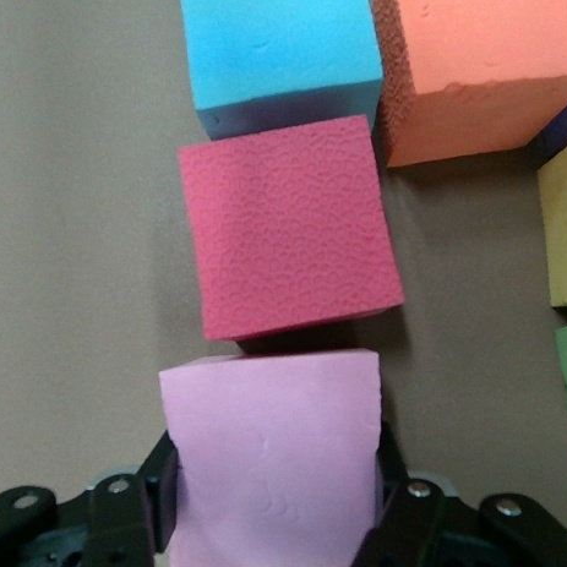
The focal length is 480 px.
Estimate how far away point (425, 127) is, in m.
0.172
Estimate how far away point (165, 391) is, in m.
0.134
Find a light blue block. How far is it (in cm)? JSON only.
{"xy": [284, 53], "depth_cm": 15.0}
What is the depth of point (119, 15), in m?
0.220
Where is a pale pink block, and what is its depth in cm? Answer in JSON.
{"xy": [273, 432], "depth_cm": 13.1}
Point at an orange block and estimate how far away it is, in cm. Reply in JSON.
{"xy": [488, 58], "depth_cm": 14.9}
